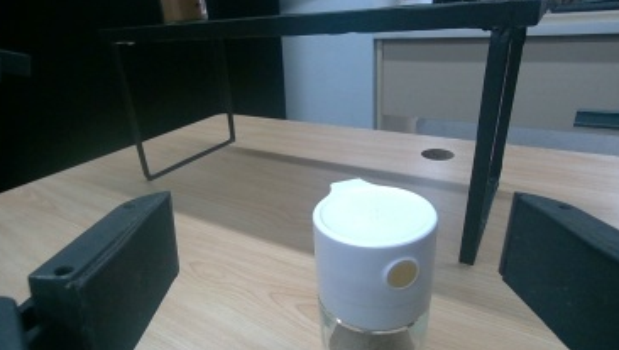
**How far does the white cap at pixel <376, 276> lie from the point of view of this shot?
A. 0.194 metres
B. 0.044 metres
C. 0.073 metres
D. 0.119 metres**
A

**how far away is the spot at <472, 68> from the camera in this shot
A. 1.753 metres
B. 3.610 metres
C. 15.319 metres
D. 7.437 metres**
A

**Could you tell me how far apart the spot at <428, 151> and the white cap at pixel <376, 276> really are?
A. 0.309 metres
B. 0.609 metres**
B

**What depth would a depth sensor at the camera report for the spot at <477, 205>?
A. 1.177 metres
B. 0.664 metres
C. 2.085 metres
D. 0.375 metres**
D

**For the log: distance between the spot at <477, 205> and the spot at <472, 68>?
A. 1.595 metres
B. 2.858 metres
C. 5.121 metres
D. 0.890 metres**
A

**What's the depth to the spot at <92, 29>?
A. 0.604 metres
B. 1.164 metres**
B

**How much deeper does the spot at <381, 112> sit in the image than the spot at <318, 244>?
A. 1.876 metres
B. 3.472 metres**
A

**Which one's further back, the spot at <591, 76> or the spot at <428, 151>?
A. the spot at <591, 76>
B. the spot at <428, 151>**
A

